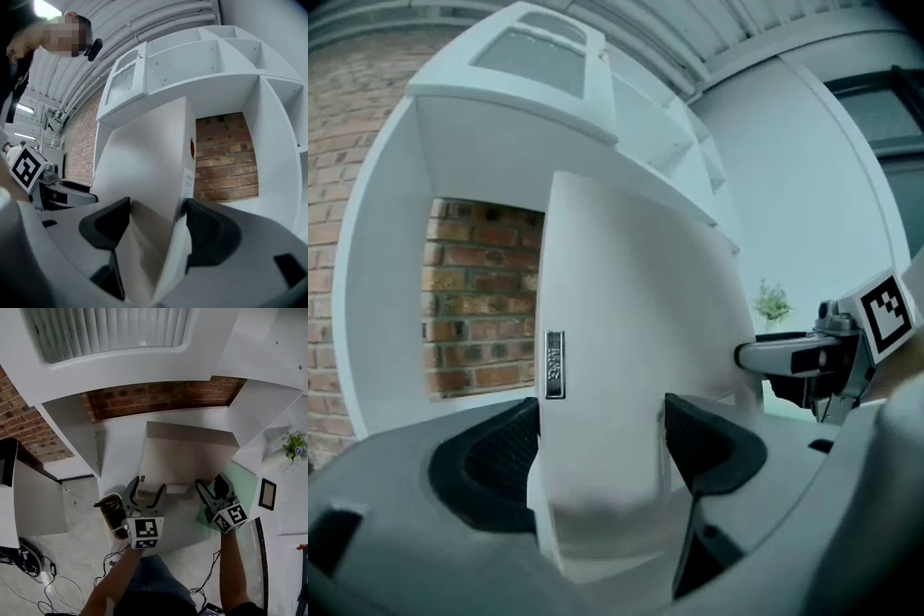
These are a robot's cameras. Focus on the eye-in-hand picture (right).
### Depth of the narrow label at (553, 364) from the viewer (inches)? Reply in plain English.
Its depth is about 3.1 in.

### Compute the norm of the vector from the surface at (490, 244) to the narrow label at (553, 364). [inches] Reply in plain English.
I get 17.6 in.

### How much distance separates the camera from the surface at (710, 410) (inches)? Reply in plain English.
2.7 in or so.

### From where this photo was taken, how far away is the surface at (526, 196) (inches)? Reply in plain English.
12.9 in, roughly.

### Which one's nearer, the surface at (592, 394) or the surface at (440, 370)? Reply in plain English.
The surface at (592, 394) is the nearer one.

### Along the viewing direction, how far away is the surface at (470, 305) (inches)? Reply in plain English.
About 13.7 in from the camera.

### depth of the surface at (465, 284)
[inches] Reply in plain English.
Around 13.3 in.

